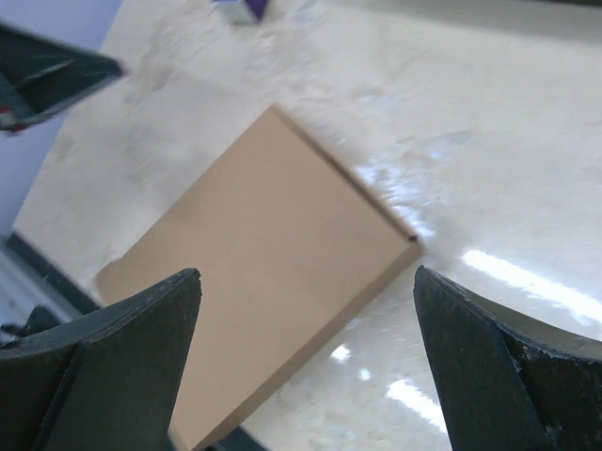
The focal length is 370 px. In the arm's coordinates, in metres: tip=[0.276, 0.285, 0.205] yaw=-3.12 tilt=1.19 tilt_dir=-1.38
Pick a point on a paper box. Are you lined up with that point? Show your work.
Paper box: at (293, 248)
Where the gripper would land if it went straight down: (397, 307)
Gap right in the image: about -0.067 m
Gap up in the image: about 0.044 m
Image right, in the arm's axes = (cos(yaw), sin(yaw)) = (cos(-3.12), sin(-3.12)) = (-1.000, -0.022)
Image up, in the arm's axes = (-sin(yaw), cos(yaw)) = (0.022, -1.000)
Move = gap right * image right + gap up * image up = -0.067 * (-1.000, -0.022) + 0.044 * (0.022, -1.000) = (0.068, -0.043) m
Goal = tip + move = (0.276, 0.285) + (0.068, -0.043) = (0.344, 0.242) m
Distance to move = sqrt(0.068^2 + (-0.043)^2) = 0.080 m
Lined up (within 0.02 m)? 0.080 >= 0.02, so no
